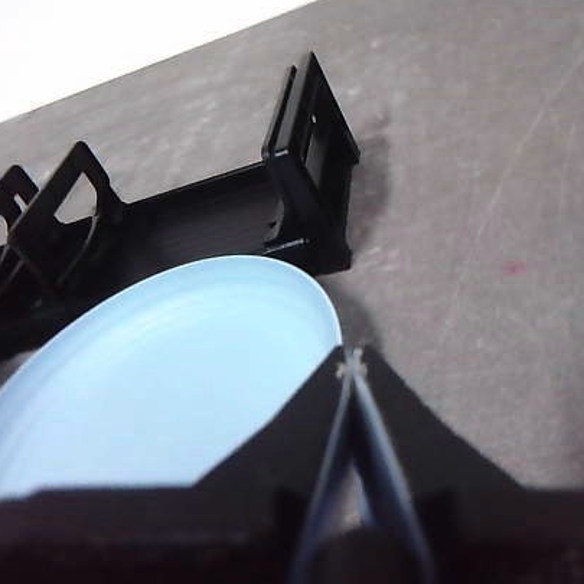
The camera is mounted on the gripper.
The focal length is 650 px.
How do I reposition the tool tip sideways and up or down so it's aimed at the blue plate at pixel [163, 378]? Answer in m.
0.095 m left, 0.113 m down.
